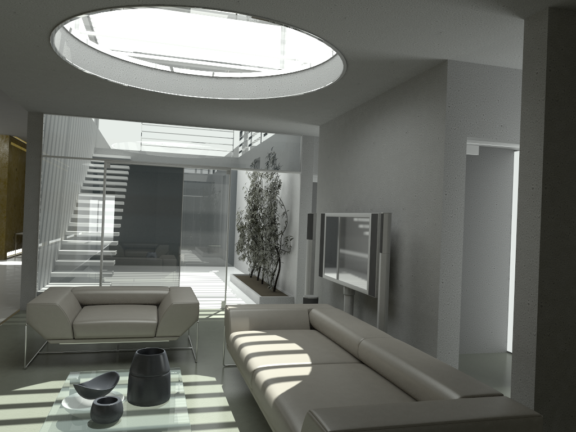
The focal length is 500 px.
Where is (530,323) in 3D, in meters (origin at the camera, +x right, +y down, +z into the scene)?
(1.46, 0.65, 3.00)

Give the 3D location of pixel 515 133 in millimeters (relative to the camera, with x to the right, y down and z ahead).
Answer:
(1887, -683, 4137)

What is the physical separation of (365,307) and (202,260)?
2961mm

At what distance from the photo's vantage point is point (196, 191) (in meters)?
7.34

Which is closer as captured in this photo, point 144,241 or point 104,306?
point 104,306

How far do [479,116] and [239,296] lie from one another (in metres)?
5.62

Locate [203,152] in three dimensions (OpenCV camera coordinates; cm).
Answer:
(-125, -95, 741)

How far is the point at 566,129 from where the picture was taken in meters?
3.00

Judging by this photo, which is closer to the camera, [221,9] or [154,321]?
[221,9]

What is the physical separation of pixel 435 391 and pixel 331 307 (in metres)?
2.13

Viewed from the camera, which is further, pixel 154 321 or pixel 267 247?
pixel 267 247

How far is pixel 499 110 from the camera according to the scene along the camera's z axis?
13.4 feet

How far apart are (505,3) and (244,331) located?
306 centimetres

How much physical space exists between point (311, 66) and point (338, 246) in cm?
194

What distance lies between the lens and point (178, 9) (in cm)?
387

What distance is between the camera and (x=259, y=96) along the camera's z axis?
550 cm

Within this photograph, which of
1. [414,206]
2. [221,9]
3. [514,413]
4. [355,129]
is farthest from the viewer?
[355,129]

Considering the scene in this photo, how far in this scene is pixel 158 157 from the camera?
7235mm

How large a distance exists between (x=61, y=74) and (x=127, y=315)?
241cm

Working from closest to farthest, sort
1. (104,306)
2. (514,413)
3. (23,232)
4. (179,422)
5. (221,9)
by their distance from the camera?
1. (514,413)
2. (179,422)
3. (221,9)
4. (104,306)
5. (23,232)

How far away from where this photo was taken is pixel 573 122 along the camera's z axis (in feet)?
9.88

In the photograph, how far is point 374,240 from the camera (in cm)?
461

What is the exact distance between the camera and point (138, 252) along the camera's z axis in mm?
7130
